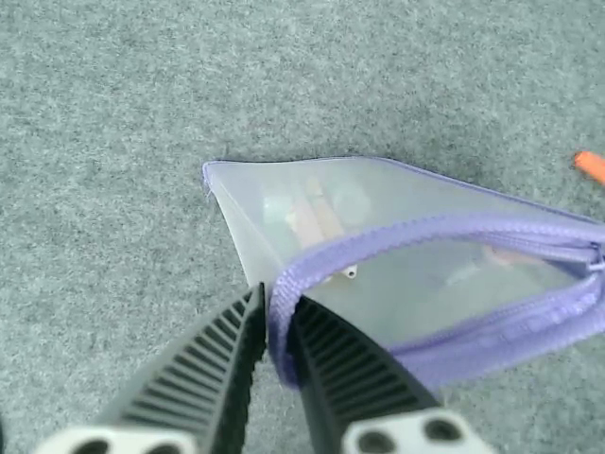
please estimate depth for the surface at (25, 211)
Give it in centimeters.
In camera coordinates, the surface at (25, 211) has a depth of 26.6 centimeters.
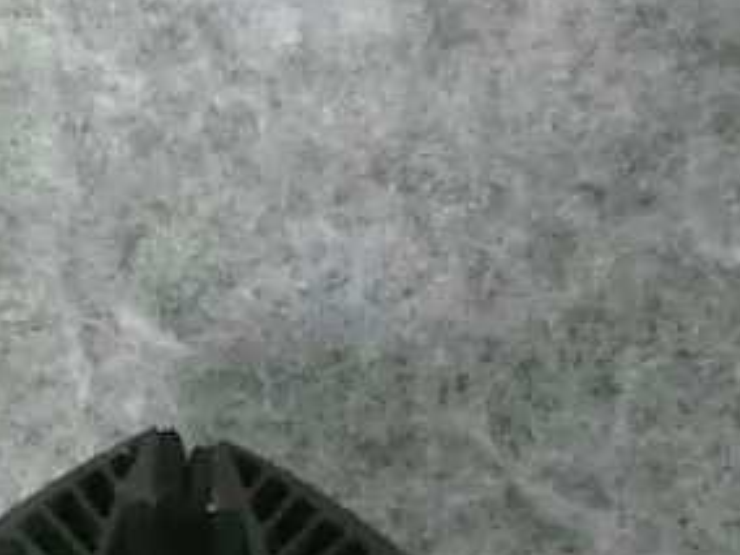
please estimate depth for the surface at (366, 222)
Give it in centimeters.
In camera coordinates, the surface at (366, 222) has a depth of 16.1 centimeters.
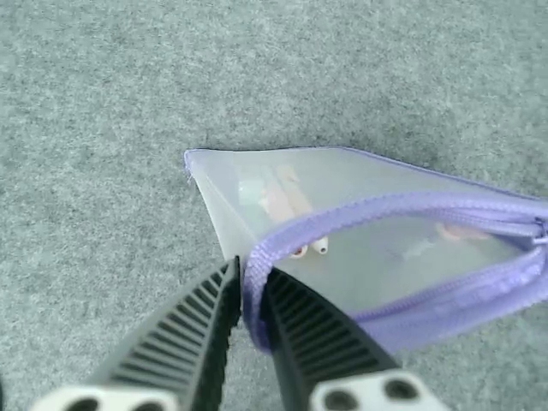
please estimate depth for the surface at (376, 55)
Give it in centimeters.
In camera coordinates, the surface at (376, 55) has a depth of 29.3 centimeters.
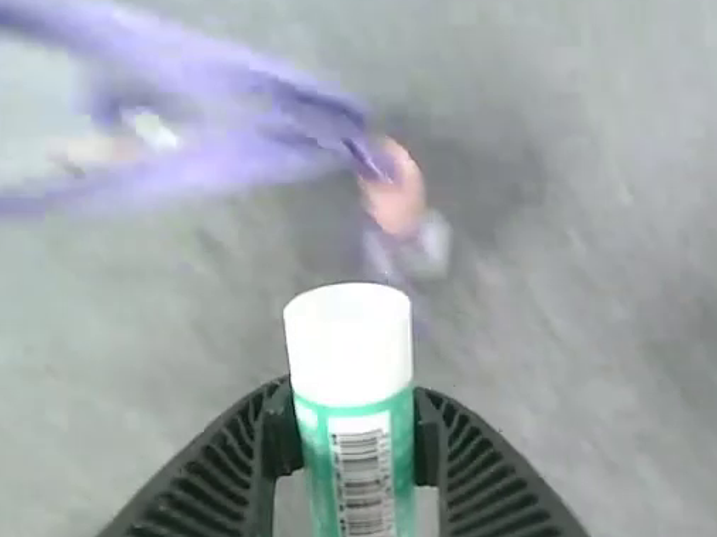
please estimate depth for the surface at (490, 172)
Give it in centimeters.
In camera coordinates, the surface at (490, 172) has a depth of 33.6 centimeters.
